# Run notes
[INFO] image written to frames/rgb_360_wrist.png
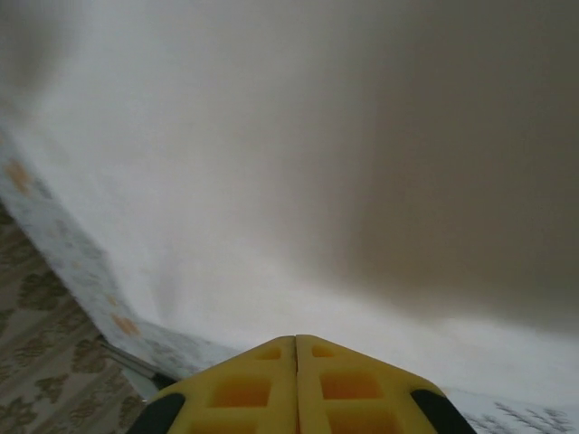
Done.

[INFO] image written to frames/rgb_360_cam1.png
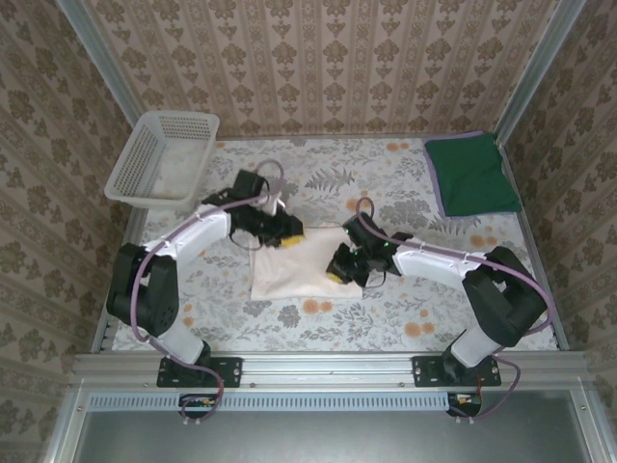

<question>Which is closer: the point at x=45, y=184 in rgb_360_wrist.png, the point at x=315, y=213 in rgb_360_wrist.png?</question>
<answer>the point at x=315, y=213 in rgb_360_wrist.png</answer>
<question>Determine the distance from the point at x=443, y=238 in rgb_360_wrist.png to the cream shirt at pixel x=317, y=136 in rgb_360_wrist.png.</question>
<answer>5.1 cm</answer>
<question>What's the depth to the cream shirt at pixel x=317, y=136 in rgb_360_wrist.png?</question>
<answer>11.5 cm</answer>
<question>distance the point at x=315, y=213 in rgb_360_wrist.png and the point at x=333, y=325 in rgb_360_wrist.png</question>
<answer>6.1 cm</answer>
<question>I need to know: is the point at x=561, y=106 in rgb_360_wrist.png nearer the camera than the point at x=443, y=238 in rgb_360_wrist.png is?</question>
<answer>yes</answer>
